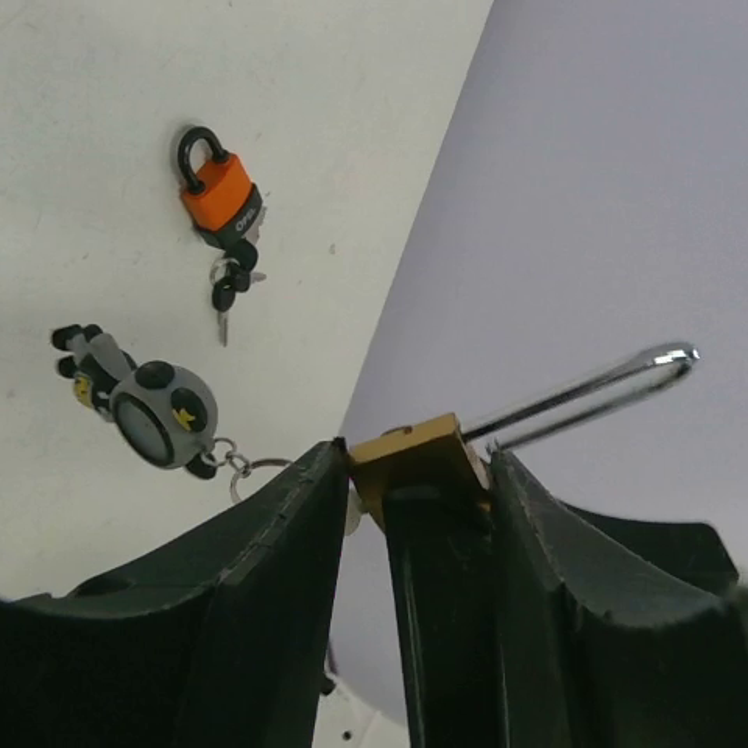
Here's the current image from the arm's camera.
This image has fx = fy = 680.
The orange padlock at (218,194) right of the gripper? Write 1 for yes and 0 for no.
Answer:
0
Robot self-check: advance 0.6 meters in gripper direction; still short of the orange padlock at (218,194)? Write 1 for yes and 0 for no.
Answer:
0
